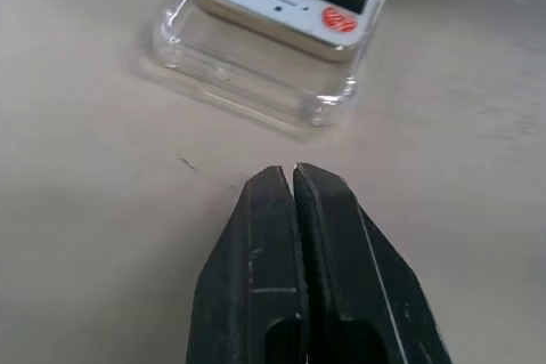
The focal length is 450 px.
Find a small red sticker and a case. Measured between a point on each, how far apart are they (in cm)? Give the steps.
Small red sticker: pixel (335, 19), depth ≈ 13.7 cm
Case: pixel (231, 67), depth ≈ 13.0 cm
Gap in the image plane ≈ 3.5 cm
Depth gap = 13.7 - 13.0 = 0.7 cm
Straight-line distance = sqrt(gap in the image plane^2 + depth gap^2) = sqrt(3.5^2 + 0.7^2) = 3.6 cm
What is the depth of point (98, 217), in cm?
9.8
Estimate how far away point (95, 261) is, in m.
0.09
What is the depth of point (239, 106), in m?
0.12
